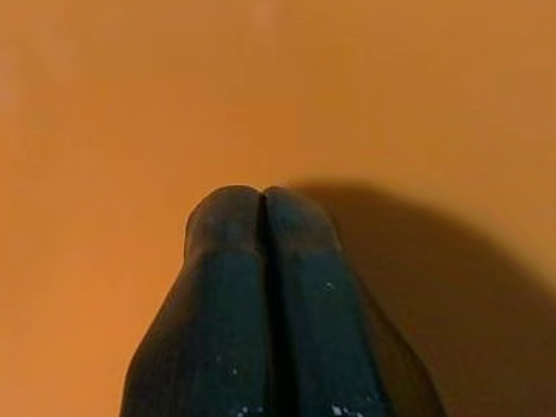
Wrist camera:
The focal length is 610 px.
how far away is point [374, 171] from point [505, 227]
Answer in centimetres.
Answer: About 2.2 cm, straight-line.
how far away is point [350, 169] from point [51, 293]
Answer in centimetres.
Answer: About 5.9 cm, straight-line.
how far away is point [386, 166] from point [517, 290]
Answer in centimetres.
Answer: About 2.8 cm, straight-line.
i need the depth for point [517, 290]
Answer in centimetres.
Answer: About 9.5 cm.
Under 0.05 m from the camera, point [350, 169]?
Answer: no
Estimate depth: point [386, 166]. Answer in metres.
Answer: Point [386, 166] sits about 0.107 m away.
